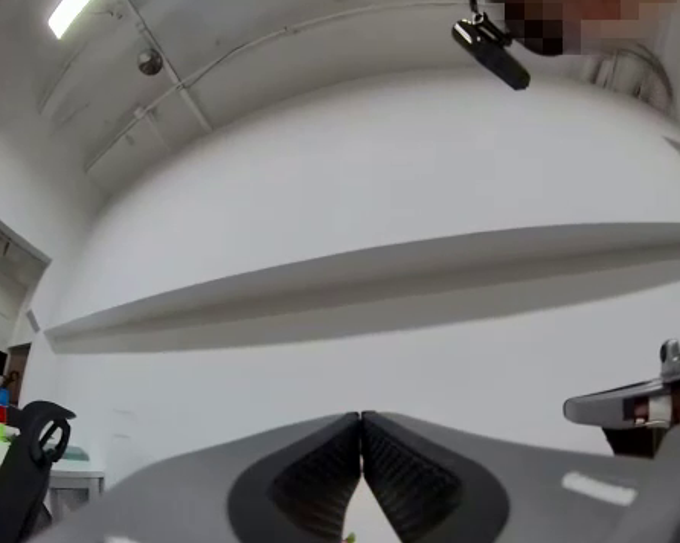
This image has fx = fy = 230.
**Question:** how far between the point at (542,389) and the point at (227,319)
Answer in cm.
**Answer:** 93.2 cm

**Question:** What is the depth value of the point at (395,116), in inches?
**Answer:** 35.8 in

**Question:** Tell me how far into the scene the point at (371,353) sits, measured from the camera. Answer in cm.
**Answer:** 54.6 cm

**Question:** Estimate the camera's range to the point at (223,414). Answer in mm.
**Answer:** 550 mm

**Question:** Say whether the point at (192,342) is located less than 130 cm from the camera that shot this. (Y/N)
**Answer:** Y

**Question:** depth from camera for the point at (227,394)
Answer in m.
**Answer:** 0.582 m

